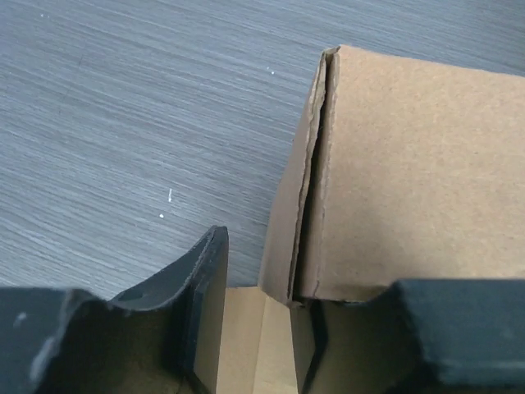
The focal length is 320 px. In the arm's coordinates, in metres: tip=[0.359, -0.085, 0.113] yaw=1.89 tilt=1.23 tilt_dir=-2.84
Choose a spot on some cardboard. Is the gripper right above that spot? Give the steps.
Cardboard: at (353, 204)
Going straight down, the gripper lands at: (250, 268)
Offset right in the picture ~ 0.021 m
Offset up in the picture ~ -0.009 m (measured in the arm's xy plane; from this camera angle, the point appears above the landing spot)
Picture right, in the arm's axes = (cos(yaw), sin(yaw)) = (cos(1.89), sin(1.89)) = (-0.314, 0.949)
Picture up, in the arm's axes = (-sin(yaw), cos(yaw)) = (-0.949, -0.314)
Move = offset right * picture right + offset up * picture up = 0.021 * (-0.314, 0.949) + (-0.009) * (-0.949, -0.314) = (0.002, 0.023) m
Target = tip + move = (0.359, -0.085) + (0.002, 0.023) = (0.361, -0.062) m
Distance to move = sqrt(0.002**2 + 0.023**2) = 0.023 m
Lined up (within 0.02 m)? 0.023 >= 0.02, so no
